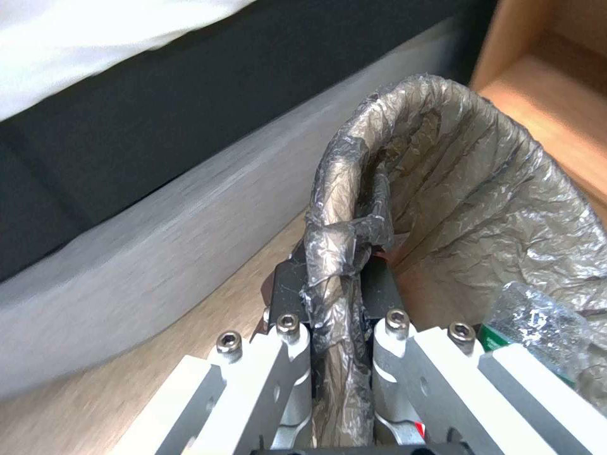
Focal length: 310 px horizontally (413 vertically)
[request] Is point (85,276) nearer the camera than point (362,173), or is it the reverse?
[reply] Point (362,173)
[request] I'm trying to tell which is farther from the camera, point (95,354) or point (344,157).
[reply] Point (95,354)
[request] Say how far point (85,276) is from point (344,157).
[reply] Around 35.7 cm
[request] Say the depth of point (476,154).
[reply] Around 17.6 cm
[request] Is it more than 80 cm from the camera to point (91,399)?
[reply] No
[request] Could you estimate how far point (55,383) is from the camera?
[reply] Around 41.2 cm
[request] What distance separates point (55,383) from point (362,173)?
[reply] Around 48.8 cm
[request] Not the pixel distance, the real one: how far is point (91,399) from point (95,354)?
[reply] Around 4.6 cm
